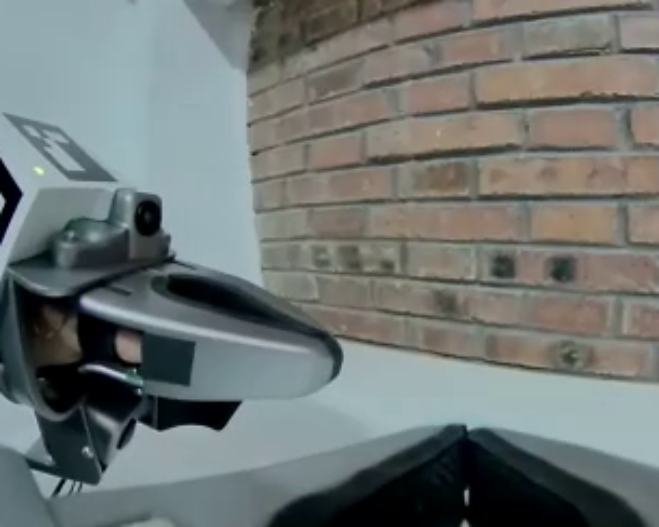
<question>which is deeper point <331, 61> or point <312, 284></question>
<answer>point <312, 284></answer>
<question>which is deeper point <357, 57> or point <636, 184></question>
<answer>point <357, 57></answer>
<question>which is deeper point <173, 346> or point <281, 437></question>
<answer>point <281, 437></answer>
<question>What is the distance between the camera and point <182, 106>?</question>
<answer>24.5 inches</answer>
